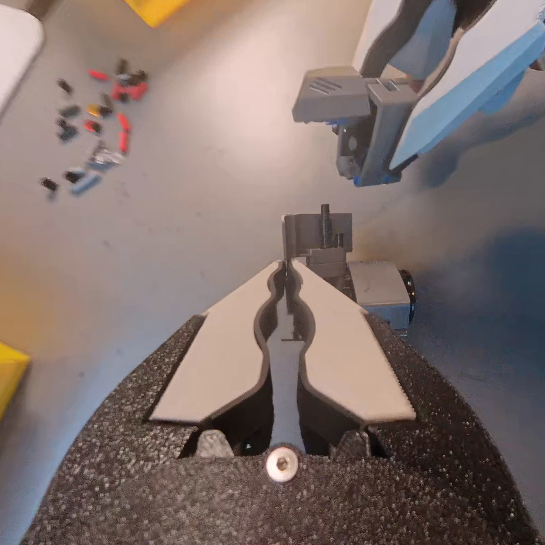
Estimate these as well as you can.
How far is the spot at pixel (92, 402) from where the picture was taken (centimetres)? 20
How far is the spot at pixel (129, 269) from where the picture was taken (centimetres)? 22
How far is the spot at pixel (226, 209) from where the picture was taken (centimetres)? 22
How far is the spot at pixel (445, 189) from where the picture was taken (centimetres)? 19
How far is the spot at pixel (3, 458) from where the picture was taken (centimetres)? 20
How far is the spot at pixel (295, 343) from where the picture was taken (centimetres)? 18
